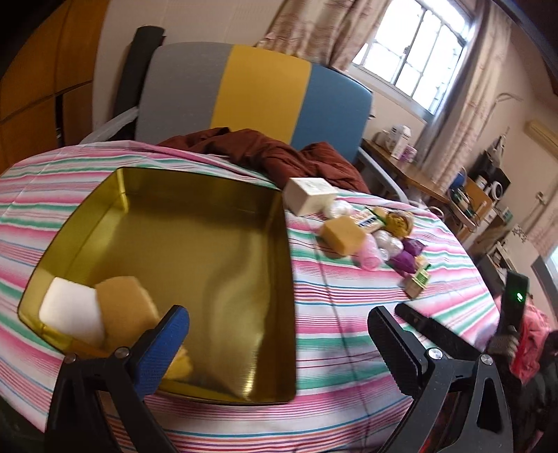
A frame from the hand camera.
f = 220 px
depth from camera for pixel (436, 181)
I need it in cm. about 129.7 cm
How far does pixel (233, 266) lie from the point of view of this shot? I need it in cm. about 26.1 cm
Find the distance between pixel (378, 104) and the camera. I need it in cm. about 109.5 cm
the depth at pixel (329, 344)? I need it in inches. about 8.6 in
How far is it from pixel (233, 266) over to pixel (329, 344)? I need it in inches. about 5.9 in
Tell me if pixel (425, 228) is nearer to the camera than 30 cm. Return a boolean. false
